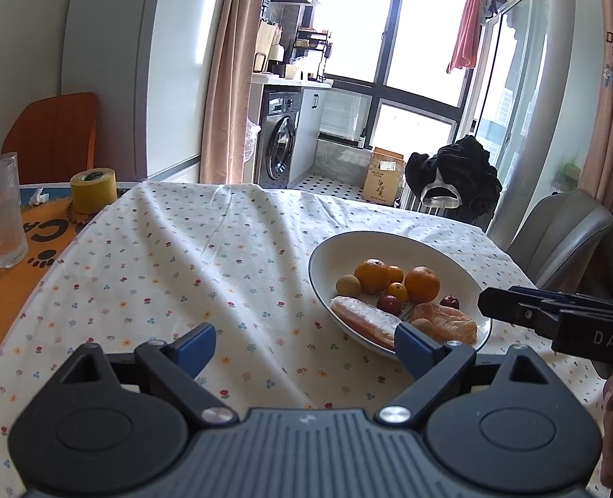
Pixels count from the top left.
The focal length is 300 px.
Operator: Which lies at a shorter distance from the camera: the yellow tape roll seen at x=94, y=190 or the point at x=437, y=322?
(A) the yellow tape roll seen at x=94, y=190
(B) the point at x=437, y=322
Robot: (B)
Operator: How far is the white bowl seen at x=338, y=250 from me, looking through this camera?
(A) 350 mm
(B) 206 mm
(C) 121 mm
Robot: (A)
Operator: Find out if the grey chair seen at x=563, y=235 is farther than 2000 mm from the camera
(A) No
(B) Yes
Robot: (A)
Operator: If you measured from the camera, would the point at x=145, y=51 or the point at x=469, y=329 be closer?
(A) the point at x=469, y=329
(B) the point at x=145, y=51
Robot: (A)
